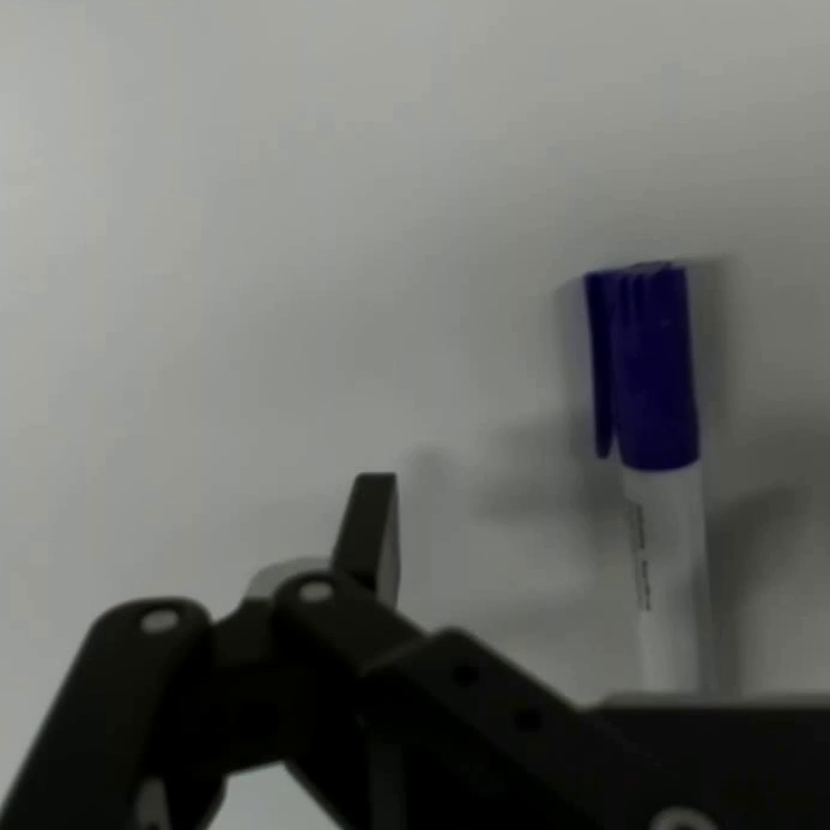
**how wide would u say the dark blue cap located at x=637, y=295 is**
19mm

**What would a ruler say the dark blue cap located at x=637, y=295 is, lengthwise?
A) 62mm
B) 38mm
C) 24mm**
B)

